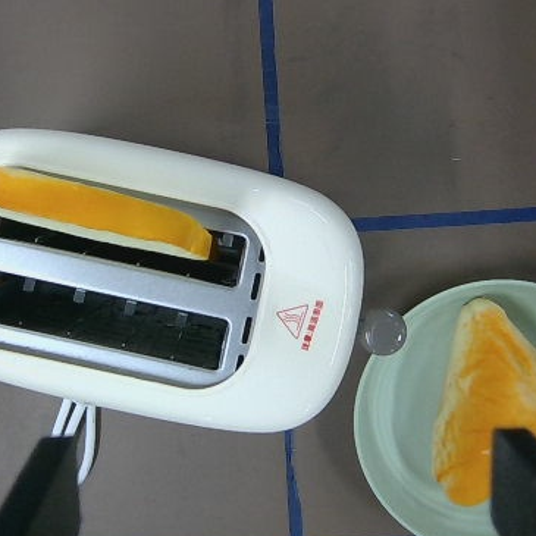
Euclidean distance, fingertips → the toaster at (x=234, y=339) (cm)?
Answer: 17.6cm
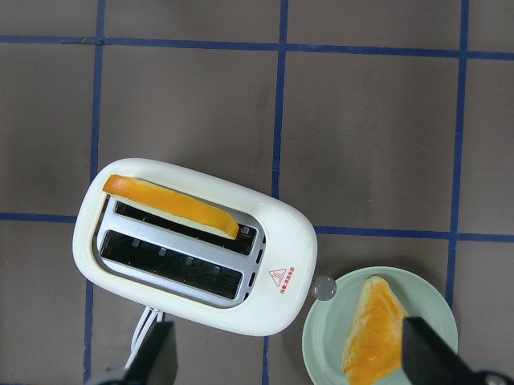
Euclidean distance, fingertips → the toaster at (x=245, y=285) (cm)?
Answer: 18.4cm
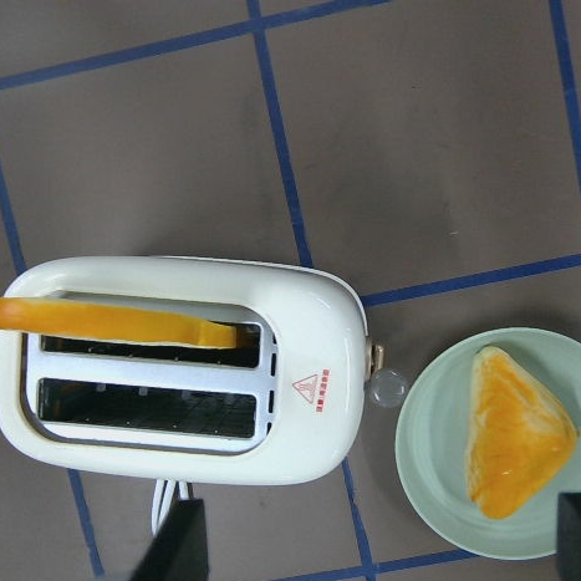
Euclidean distance, fingertips → the toaster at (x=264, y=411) (cm)?
Answer: 19.0cm
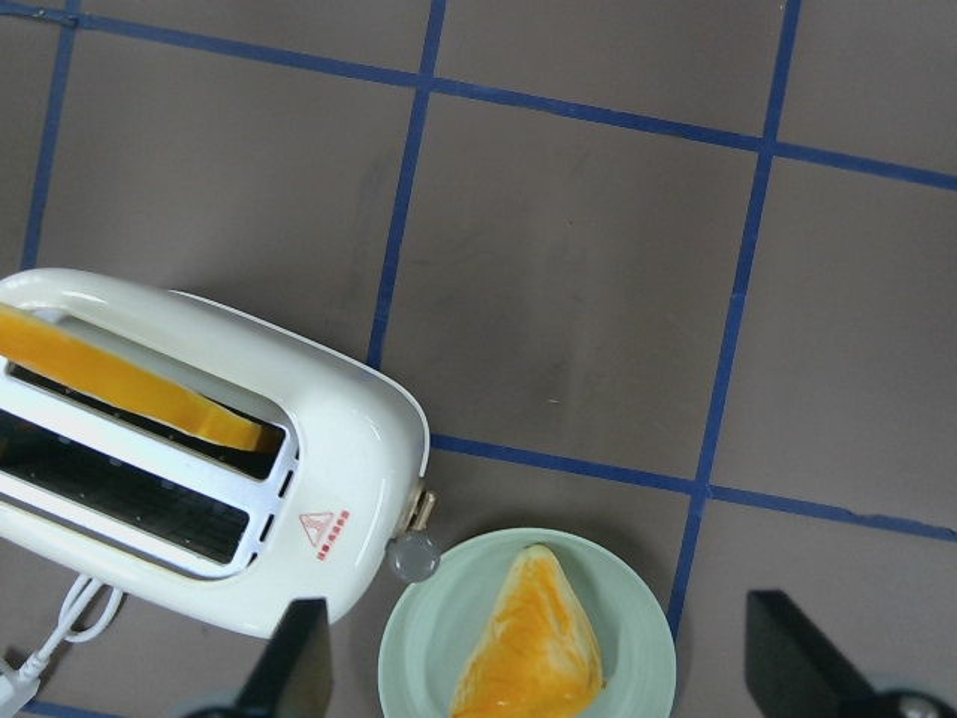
Euclidean distance, fingertips → the toaster (cm)?
Answer: 22.8cm
